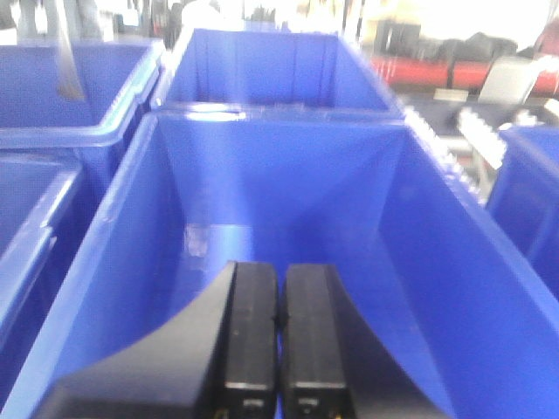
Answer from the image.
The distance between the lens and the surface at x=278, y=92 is 0.991 meters.
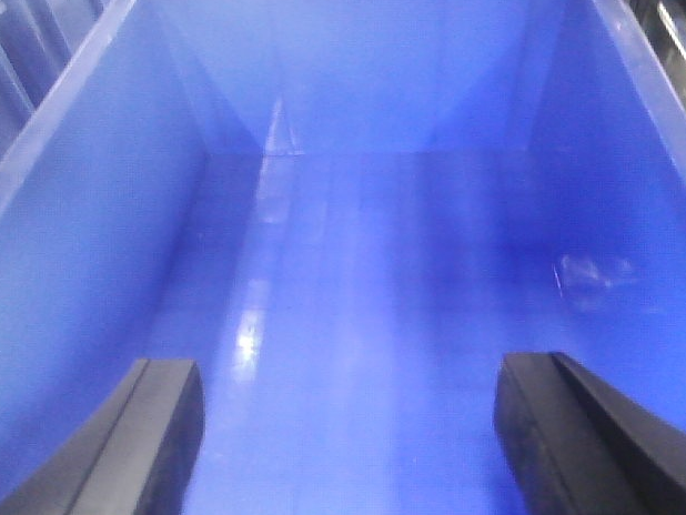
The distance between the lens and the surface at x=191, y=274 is 0.440 meters.
